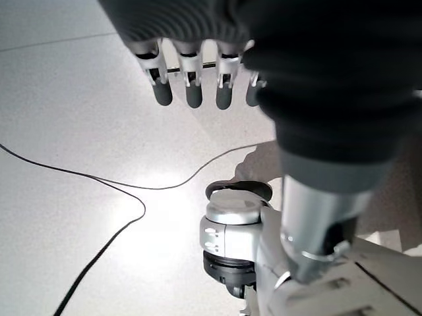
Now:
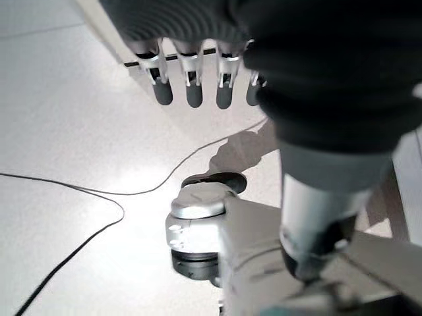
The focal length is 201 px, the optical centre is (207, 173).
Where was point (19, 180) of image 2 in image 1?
[59, 172]
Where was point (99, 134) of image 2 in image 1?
[133, 135]
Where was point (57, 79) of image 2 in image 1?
[101, 82]
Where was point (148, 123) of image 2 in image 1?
[179, 127]
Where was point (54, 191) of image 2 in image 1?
[89, 185]
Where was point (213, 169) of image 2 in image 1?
[238, 176]
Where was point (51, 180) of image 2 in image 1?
[87, 174]
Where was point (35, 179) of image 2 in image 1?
[73, 172]
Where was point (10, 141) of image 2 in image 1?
[54, 136]
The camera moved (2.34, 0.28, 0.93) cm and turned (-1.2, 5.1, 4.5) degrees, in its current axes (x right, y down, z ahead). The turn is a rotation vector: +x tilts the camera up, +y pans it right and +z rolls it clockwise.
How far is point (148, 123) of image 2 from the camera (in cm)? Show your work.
Same point in image 1: (179, 127)
Lens distortion: small
Without the rotation = (179, 127) rotated by (1.2, -5.1, -4.5) degrees = (157, 125)
Parallax in x = 157 - 148 = 9 px, too small to triangulate
Depth by eye ≈ 60.9 cm
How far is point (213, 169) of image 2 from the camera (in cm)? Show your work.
Same point in image 1: (238, 176)
Lens distortion: small
Without the rotation = (238, 176) rotated by (1.2, -5.1, -4.5) degrees = (220, 170)
Parallax in x = 220 - 213 = 7 px, too small to triangulate
Depth by eye ≈ 61.4 cm
